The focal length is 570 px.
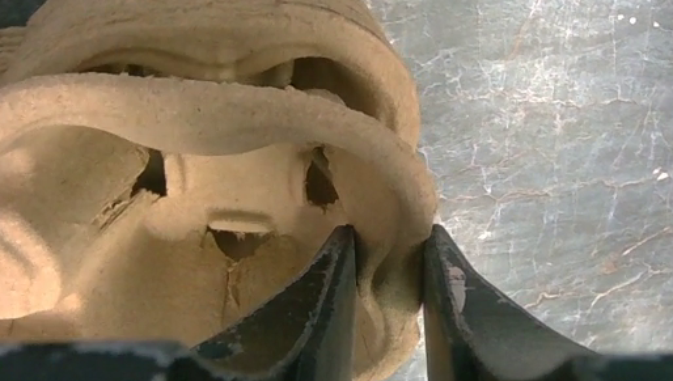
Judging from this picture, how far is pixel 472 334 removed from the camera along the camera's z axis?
3.04 inches

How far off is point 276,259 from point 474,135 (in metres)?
0.12

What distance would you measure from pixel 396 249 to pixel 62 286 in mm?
80

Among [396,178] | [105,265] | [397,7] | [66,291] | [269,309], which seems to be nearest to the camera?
[269,309]

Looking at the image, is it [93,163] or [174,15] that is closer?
[174,15]

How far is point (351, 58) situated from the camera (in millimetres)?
131

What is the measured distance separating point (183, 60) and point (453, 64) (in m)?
0.14

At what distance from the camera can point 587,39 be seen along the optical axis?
0.24 meters

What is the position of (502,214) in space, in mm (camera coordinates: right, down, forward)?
(89, 13, 297)

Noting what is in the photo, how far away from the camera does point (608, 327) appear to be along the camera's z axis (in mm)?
393

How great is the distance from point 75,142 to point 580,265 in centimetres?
29.8

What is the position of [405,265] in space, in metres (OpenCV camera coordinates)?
(0.017, 0.018, 0.135)

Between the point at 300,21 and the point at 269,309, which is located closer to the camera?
the point at 269,309

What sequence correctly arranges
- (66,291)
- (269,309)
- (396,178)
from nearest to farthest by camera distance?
(269,309)
(396,178)
(66,291)

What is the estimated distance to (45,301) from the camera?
14.2cm

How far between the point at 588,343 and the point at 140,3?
0.39m

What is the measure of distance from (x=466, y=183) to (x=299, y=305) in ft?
0.66

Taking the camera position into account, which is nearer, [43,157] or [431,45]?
[43,157]

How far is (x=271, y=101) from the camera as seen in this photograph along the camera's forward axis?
11.5 centimetres

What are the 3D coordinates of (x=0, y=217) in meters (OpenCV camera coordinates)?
(-0.071, 0.006, 0.128)

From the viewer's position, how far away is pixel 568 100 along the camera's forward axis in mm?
257

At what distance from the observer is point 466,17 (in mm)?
221

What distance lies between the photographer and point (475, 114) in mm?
252
